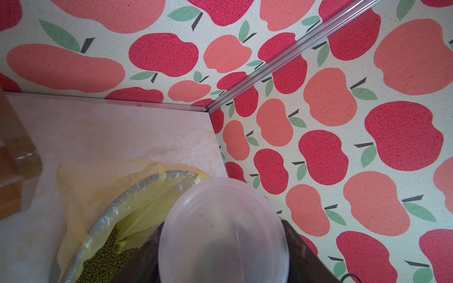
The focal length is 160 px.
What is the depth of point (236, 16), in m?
0.384
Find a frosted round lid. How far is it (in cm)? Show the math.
Pixel: (222, 243)
Edges: (162, 230), (283, 230)
Apparent span = 283 − 162 = 121 px
Physical span ≈ 6.1 cm
Distance = focal length × physical span ÷ apparent span = 160 × 6.1 ÷ 121 = 8.1 cm
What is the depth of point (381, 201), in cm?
48.2
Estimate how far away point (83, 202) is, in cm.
15.8
